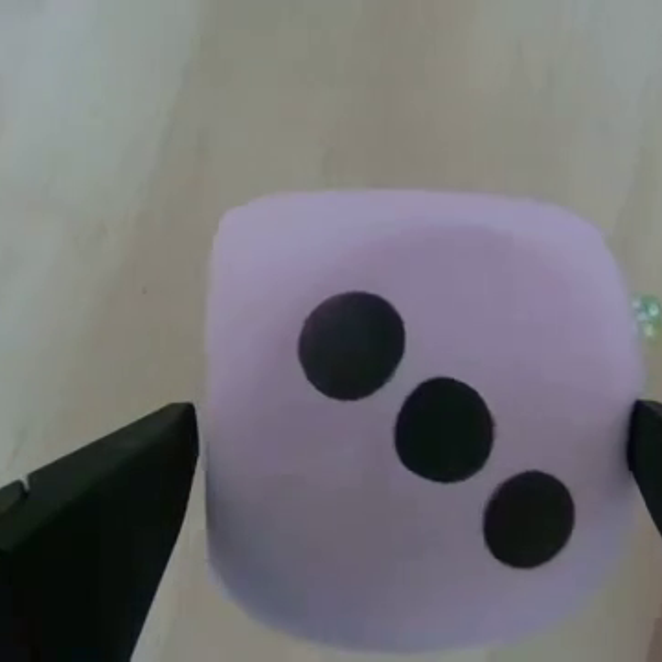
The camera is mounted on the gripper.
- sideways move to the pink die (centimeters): 0.2 to the left
